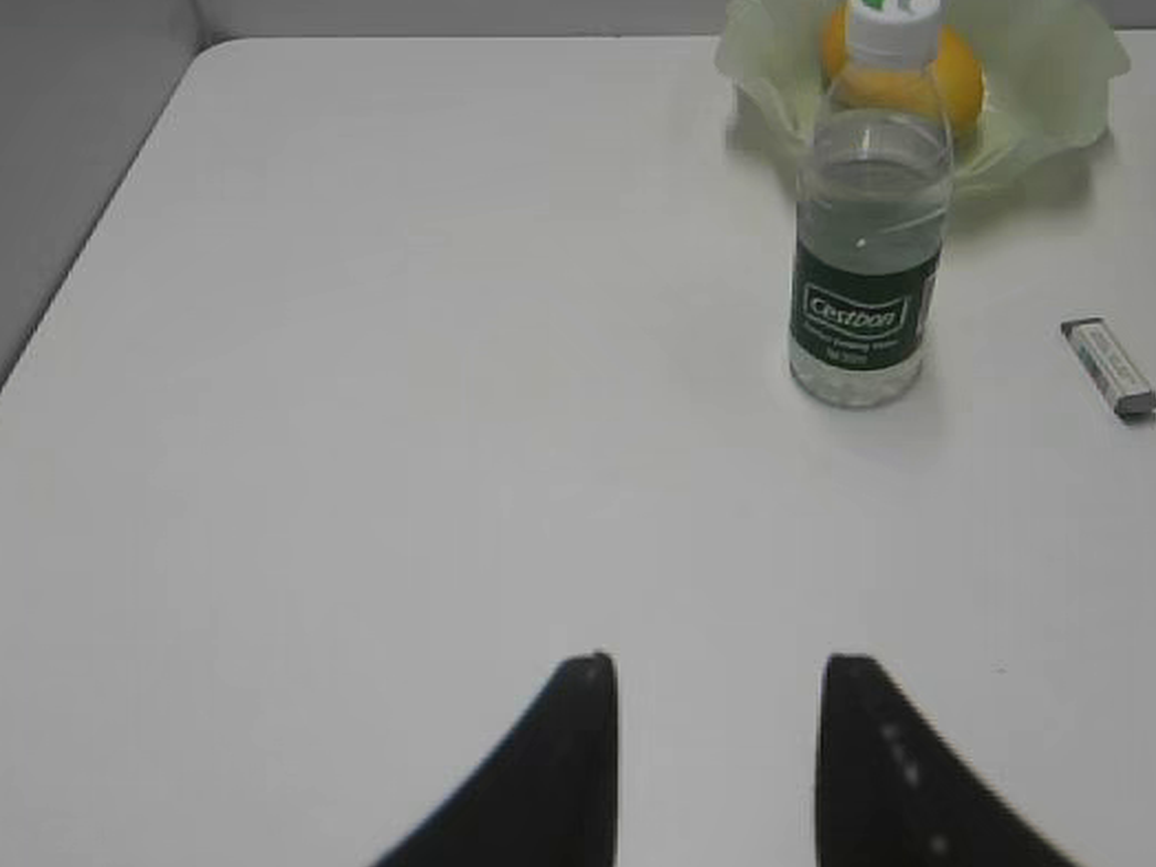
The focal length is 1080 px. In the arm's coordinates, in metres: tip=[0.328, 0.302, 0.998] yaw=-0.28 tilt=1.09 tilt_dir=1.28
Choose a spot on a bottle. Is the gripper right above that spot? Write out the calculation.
Bottle: pixel (874, 221)
Going straight down, the gripper lands: below the picture
Offset right in the picture ≈ 0.065 m
Offset up in the picture ≈ 0.275 m
Picture right, in the arm's axes = (cos(yaw), sin(yaw)) = (cos(-0.28), sin(-0.28)) = (0.961, -0.276)
Picture up, in the arm's axes = (-sin(yaw), cos(yaw)) = (0.276, 0.961)
Move = offset right × picture right + offset up × picture up = 0.065 × (0.961, -0.276) + 0.275 × (0.276, 0.961) = (0.138, 0.246) m
Target = tip + move = (0.328, 0.302) + (0.138, 0.246) = (0.466, 0.548) m
Length of the move = √(0.138² + 0.246²) = 0.282 m
Lined up (within 0.02 m)? 0.282 ≥ 0.02, so no
